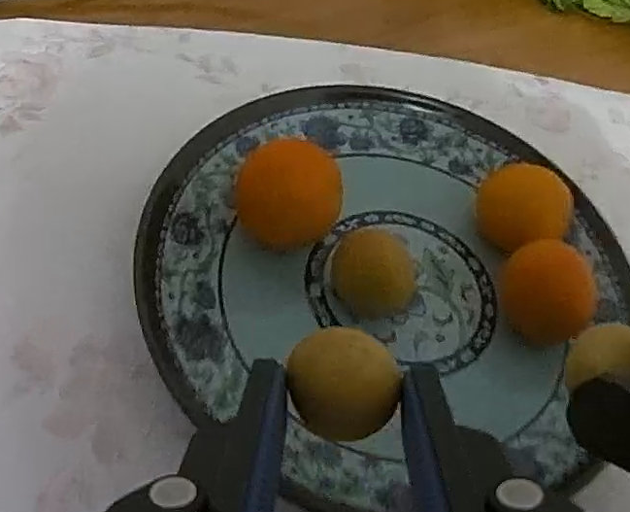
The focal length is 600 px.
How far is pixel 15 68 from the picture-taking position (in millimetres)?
245

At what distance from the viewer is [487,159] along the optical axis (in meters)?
0.240

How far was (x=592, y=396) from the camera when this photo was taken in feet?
0.400

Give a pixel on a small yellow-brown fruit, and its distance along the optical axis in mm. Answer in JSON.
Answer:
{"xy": [346, 385], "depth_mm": 116}

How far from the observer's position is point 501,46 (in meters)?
0.337

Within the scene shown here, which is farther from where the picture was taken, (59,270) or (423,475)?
(59,270)

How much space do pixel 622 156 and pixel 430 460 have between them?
0.254m

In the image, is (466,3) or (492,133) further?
(466,3)

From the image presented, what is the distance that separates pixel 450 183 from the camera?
0.772 feet

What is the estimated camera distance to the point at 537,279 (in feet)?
0.605

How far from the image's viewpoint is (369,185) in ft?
0.743

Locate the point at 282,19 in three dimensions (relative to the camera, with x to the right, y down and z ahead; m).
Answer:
(-0.018, -0.129, 0.310)

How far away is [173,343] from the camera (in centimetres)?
16.2

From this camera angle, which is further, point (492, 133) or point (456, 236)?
point (492, 133)

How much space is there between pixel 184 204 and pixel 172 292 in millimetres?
35

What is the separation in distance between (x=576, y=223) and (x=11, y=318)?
209mm

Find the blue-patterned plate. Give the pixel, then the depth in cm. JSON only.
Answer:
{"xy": [167, 263], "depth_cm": 17.9}

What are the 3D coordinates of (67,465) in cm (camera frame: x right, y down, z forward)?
(-6.9, 5.8, 14.8)

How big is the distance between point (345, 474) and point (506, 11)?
13.30 inches
